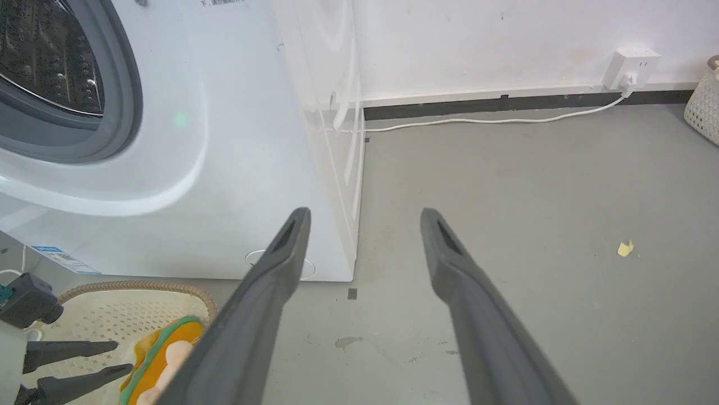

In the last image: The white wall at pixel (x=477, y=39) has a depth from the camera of 645 mm.
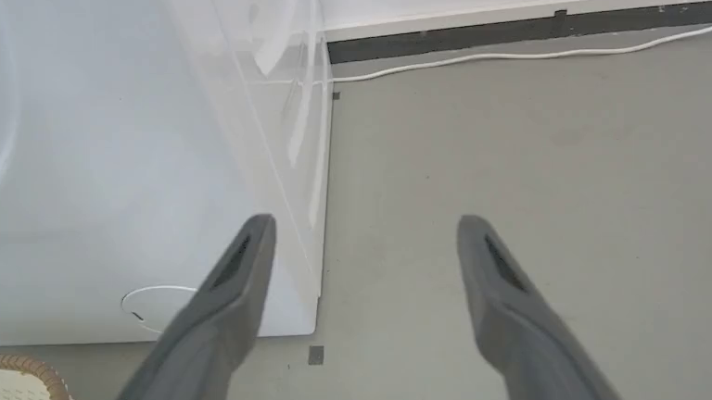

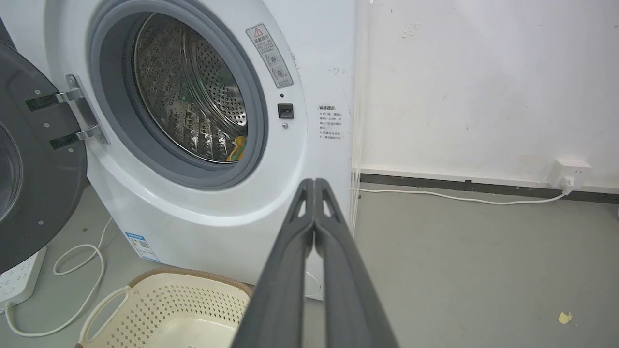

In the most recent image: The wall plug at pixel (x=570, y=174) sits 729 mm from the camera.
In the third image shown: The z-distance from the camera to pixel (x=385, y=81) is 752 mm.
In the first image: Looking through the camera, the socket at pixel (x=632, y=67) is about 642 mm away.
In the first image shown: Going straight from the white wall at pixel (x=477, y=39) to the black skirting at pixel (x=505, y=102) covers 195 mm.
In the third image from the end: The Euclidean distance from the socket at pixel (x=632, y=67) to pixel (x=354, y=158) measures 731 mm.
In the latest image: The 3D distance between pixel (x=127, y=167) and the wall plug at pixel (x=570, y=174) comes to 1271 mm.
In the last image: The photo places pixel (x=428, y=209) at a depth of 821 mm.
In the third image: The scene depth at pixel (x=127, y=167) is 509 mm.
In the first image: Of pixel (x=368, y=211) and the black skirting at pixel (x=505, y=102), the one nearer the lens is pixel (x=368, y=211).
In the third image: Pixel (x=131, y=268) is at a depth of 705 mm.
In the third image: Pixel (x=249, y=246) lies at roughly 508 mm from the camera.
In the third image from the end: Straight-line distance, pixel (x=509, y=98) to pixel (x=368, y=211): 504 mm.
